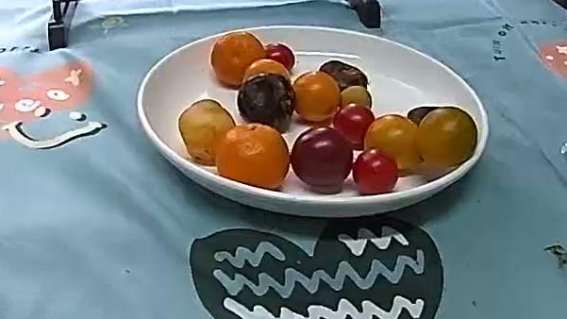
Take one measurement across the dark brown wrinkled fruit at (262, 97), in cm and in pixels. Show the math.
True span ≈ 4.2 cm
Edge pixels: (238, 90), (293, 106)
Span in the image = √((293 - 238)² + (106 - 90)²) = 57 px
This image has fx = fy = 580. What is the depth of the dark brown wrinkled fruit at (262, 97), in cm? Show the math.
Distance = focal length × true span / span in the image = 580 × 4.2 / 57 = 42.7 cm
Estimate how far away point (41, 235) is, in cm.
34.2
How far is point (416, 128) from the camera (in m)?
0.37
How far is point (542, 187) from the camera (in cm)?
38.0
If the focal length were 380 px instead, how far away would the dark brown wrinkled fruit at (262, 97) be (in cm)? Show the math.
Distance = focal length × true span / span in the image = 380 × 4.2 / 57 = 28.0 cm
